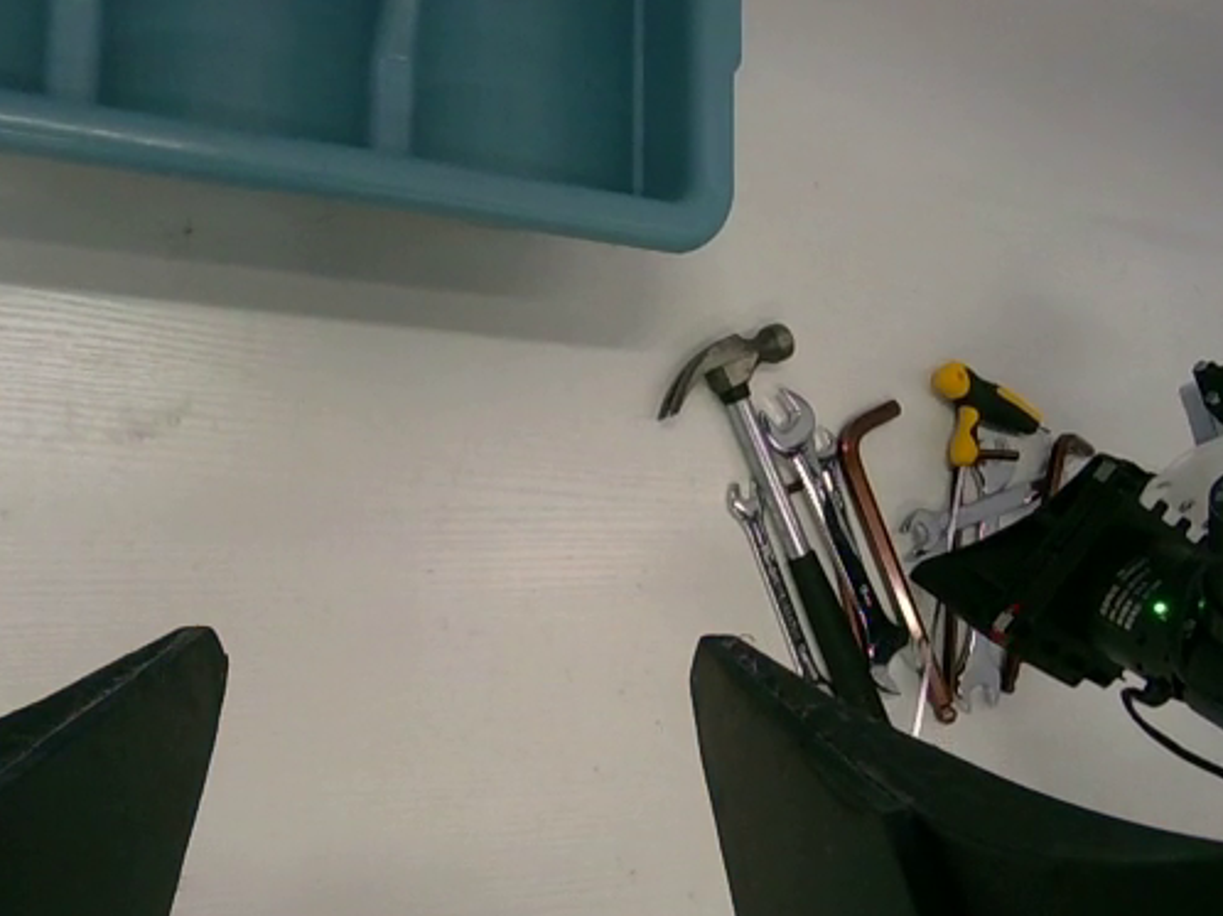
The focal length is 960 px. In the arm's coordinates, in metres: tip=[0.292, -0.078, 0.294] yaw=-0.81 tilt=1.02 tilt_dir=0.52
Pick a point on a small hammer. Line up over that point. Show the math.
Small hammer: pixel (725, 376)
Where the gripper would land: (247, 636)
Gap right in the image ≈ 0.225 m
Gap up in the image ≈ 0.129 m
Image right, in the arm's axes = (cos(yaw), sin(yaw)) = (cos(-0.81), sin(-0.81)) = (0.689, -0.724)
Image up, in the arm's axes = (-sin(yaw), cos(yaw)) = (0.724, 0.689)
Move = gap right × image right + gap up × image up = 0.225 × (0.689, -0.724) + 0.129 × (0.724, 0.689) = (0.248, -0.074) m
New position = tip + move = (0.292, -0.078) + (0.248, -0.074) = (0.540, -0.152) m
Length of the move = √(0.248² + (-0.074)²) = 0.259 m
Lined up to begin with (within 0.02 m)? 0.259 ≥ 0.02, so no
